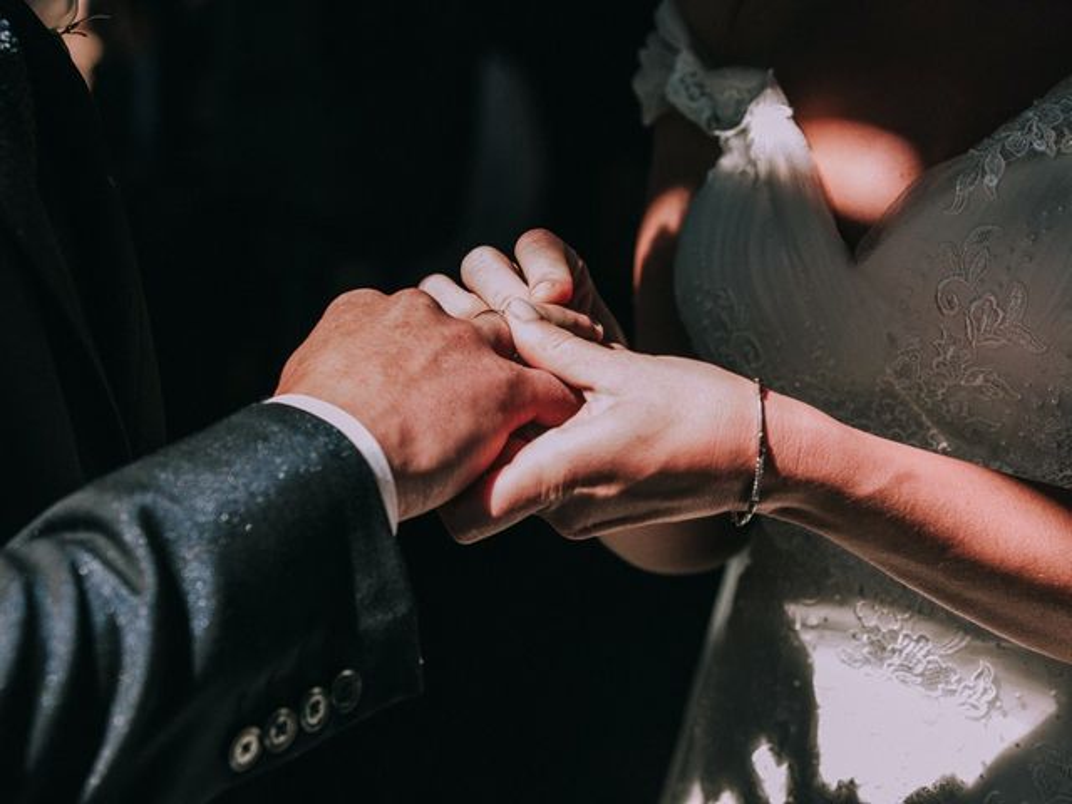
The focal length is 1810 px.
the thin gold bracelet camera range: 850 millimeters
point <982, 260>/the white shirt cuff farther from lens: Point <982, 260>
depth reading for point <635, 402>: 832 millimeters
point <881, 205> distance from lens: 1034 millimeters
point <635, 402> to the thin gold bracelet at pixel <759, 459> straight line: 68 millimeters
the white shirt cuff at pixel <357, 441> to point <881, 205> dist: 431 millimeters
